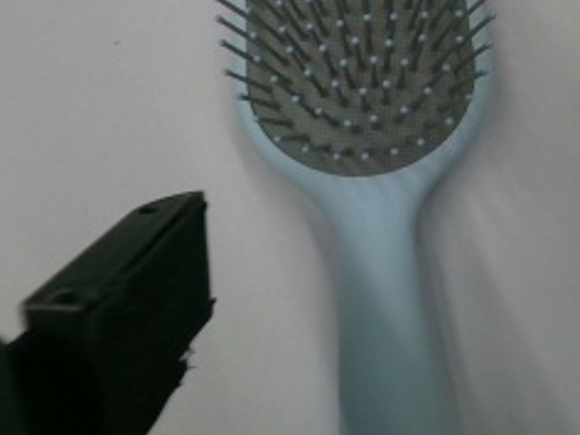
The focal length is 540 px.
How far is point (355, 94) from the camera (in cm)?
14.5
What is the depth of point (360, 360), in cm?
13.8
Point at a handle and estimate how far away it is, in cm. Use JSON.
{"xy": [394, 391], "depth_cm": 13.3}
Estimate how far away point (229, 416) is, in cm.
14.7
